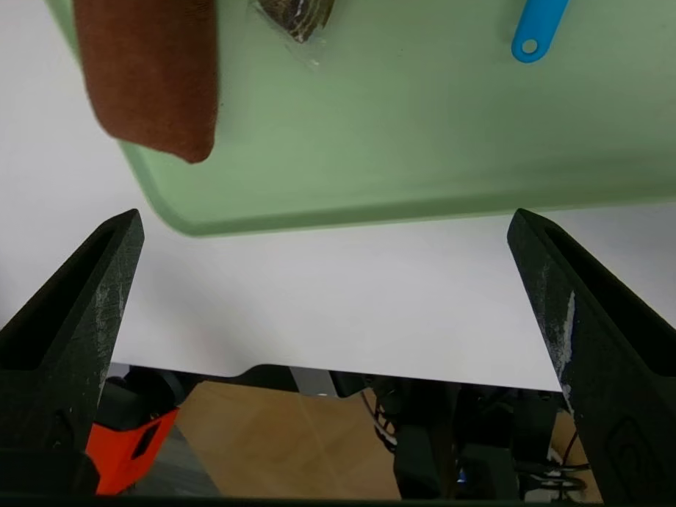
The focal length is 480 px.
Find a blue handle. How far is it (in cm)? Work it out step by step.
Pixel: (535, 23)
Opposite edges: (523, 9), (558, 24)
Size in pixels = sqrt((558 - 523)^2 + (24 - 9)^2) = 38 px
Real size ≈ 1.5 cm
Distance from the camera = focal length * real size / size in pixels = 480 * 1.5 / 38 = 18.9 cm
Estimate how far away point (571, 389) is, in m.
0.09
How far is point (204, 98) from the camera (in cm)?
25.8
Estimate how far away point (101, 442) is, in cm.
53.4
